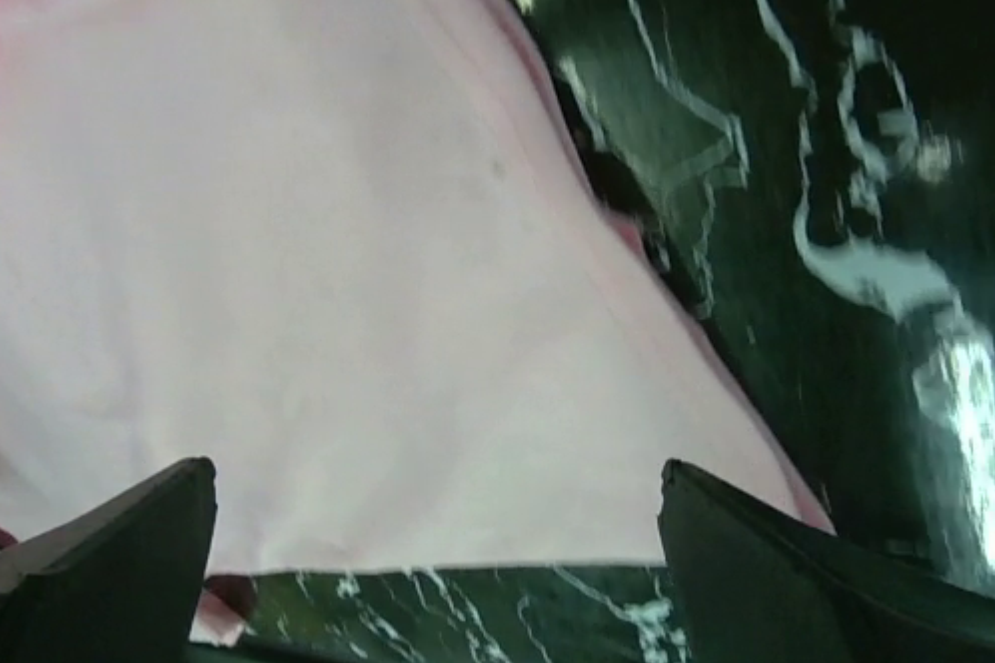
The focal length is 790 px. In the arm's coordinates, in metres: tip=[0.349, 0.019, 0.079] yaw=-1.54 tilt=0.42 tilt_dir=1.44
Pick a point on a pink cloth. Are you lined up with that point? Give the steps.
Pink cloth: pixel (160, 186)
Where the gripper would land: (546, 269)
Gap right in the image ≈ -0.118 m
Gap up in the image ≈ -0.005 m, after correcting for the viewing angle (in raw pixels, the point is above the landing spot)
Image right, in the arm's axes = (cos(yaw), sin(yaw)) = (cos(-1.54), sin(-1.54)) = (0.031, -1.000)
Image up, in the arm's axes = (-sin(yaw), cos(yaw)) = (1.000, 0.031)
Move = gap right × image right + gap up × image up = -0.118 × (0.031, -1.000) + (-0.005) × (1.000, 0.031) = (-0.009, 0.118) m
New position = tip + move = (0.349, 0.019) + (-0.009, 0.118) = (0.340, 0.137) m
Distance to move = √((-0.009)² + 0.118²) = 0.118 m
Lined up (within 0.02 m)? 0.118 ≥ 0.02, so no
